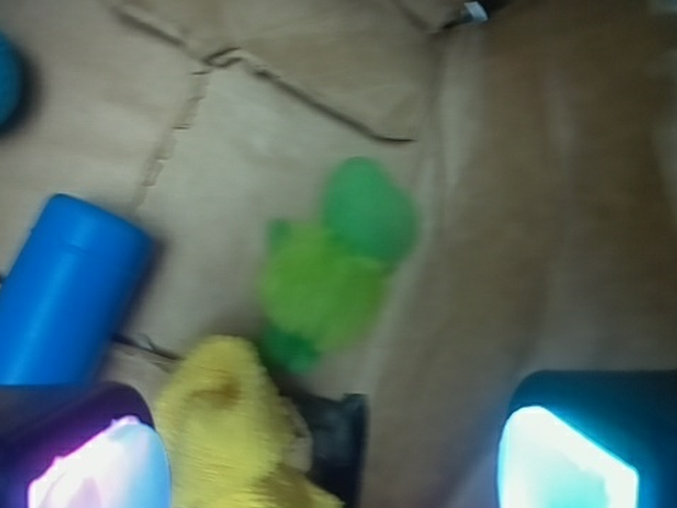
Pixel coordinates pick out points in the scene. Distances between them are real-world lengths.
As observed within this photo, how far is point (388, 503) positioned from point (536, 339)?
0.248 feet

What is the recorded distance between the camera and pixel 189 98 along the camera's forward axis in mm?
164

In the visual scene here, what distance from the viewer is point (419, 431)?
0.535ft

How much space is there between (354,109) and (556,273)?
0.09 metres

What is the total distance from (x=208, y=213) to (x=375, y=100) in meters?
0.08

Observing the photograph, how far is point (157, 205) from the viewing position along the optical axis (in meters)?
0.16

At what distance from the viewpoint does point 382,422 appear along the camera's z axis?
0.18 m

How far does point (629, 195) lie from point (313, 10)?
13.1 cm

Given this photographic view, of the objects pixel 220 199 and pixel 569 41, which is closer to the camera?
pixel 569 41

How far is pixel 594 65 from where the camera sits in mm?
118

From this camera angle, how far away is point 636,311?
0.11 m

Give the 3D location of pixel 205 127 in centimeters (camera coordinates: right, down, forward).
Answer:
(-4.8, -4.6, 16.6)

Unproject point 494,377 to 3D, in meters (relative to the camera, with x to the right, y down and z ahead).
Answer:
(0.050, 0.039, 0.149)

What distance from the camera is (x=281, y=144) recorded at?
0.17 m

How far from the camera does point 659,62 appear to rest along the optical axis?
9.1cm

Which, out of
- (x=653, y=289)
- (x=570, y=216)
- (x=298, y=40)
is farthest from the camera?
(x=298, y=40)

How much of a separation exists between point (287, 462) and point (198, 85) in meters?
0.13

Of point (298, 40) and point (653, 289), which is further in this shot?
point (298, 40)

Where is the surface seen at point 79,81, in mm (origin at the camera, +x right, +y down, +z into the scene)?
(-90, -60, 154)

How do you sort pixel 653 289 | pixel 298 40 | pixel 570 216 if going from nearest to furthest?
pixel 653 289
pixel 570 216
pixel 298 40

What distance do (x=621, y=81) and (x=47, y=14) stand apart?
17.9 centimetres

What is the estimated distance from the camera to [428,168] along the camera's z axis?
190mm
